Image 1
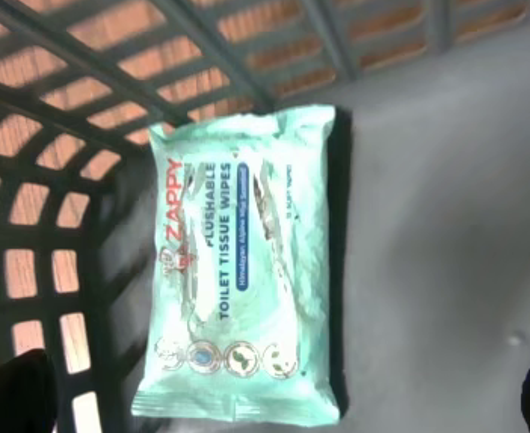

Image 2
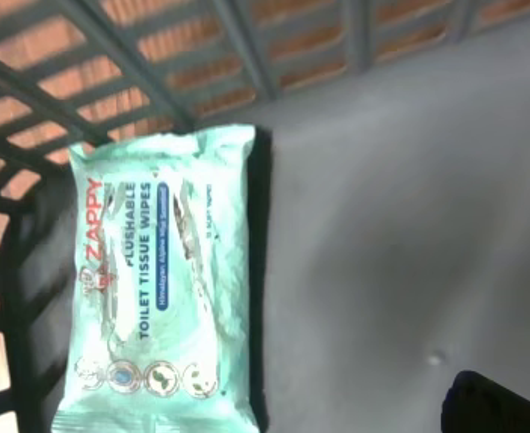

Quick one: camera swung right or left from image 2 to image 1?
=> left
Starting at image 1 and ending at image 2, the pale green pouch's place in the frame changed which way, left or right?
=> left
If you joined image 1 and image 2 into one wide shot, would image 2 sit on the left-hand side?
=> no
